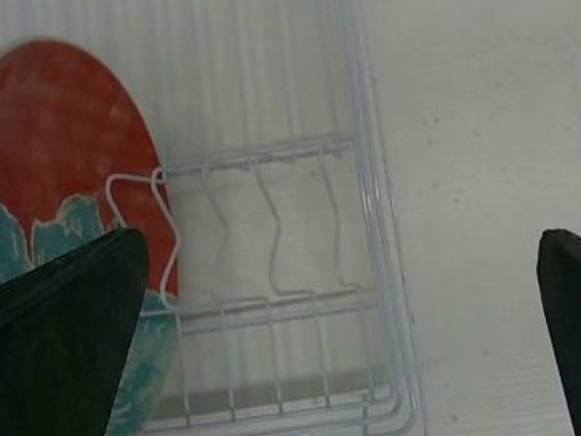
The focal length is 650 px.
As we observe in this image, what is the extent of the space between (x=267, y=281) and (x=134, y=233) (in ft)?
1.008

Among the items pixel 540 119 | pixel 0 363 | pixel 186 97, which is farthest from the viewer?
pixel 186 97

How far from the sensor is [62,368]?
0.117 meters

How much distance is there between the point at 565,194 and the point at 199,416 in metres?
0.288

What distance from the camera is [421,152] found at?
447 mm

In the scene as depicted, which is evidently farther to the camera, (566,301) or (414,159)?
(414,159)

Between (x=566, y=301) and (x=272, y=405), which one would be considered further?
(x=272, y=405)

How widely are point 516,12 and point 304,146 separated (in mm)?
181

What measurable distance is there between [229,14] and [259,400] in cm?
27.2

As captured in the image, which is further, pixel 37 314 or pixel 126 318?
pixel 126 318

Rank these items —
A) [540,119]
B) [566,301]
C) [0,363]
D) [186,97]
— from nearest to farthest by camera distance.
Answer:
[0,363] → [566,301] → [540,119] → [186,97]

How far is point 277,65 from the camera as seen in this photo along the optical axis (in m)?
0.467

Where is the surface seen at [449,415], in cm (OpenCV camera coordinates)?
(10.5, 12.9, 42.9)

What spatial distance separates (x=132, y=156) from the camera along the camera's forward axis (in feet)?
1.344

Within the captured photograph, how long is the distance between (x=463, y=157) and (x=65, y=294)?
366mm

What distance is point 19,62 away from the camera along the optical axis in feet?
0.990

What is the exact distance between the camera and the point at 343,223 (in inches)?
17.72

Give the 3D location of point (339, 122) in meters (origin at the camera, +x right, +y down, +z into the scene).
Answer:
(0.035, -0.067, 0.457)

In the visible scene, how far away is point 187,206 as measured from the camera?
46.5 centimetres

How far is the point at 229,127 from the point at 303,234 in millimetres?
92

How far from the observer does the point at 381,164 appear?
451 mm

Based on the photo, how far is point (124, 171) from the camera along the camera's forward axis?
402 millimetres

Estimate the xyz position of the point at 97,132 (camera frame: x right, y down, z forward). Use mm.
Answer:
(-109, -49, 381)
